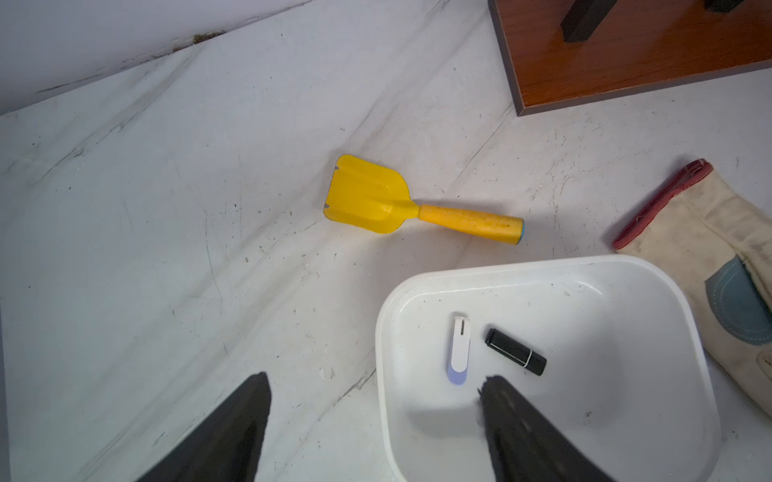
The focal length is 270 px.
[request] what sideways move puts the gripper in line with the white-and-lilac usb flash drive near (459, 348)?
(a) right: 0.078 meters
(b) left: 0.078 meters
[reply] a
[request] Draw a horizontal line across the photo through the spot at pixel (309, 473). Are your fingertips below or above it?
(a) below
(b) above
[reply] b
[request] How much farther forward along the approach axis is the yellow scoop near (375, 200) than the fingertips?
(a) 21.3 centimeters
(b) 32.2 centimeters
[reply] a
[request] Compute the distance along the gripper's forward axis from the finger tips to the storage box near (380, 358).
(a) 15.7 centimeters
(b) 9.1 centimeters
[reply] b
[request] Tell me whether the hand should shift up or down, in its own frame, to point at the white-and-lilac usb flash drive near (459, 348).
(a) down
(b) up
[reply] a
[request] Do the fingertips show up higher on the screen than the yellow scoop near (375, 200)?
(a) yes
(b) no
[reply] b
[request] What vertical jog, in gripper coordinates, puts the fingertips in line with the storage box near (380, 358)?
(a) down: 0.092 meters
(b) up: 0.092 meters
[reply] a
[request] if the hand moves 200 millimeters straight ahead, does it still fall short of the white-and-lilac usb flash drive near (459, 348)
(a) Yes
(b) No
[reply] b
